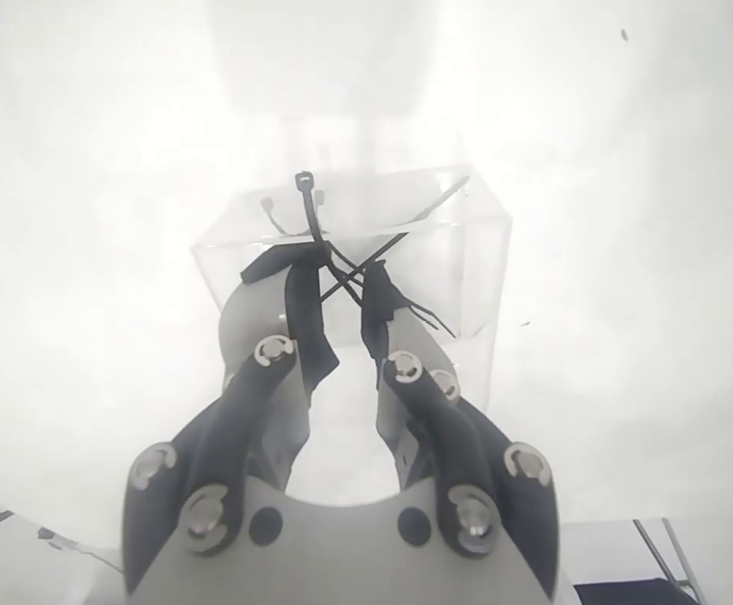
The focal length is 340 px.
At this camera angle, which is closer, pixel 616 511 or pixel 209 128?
pixel 209 128

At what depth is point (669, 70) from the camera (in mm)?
106

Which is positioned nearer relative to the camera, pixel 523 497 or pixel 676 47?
pixel 523 497

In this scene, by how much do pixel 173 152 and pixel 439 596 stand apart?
0.494 ft

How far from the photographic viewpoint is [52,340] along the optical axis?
7.68 inches

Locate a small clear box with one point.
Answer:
[482,276]

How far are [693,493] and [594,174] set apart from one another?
0.862 ft

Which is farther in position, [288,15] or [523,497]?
[288,15]

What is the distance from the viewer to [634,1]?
0.313ft

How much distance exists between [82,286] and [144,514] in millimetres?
157

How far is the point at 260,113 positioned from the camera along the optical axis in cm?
11.5

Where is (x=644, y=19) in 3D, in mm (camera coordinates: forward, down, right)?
(98, -81, 78)

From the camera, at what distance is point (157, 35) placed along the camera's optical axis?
0.332ft

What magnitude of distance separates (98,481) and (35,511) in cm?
13.5

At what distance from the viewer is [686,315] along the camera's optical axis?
0.164 metres

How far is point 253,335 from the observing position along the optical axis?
91 mm

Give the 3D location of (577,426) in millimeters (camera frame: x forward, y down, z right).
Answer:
(221, 73, 125)

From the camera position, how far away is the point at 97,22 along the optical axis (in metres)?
0.099
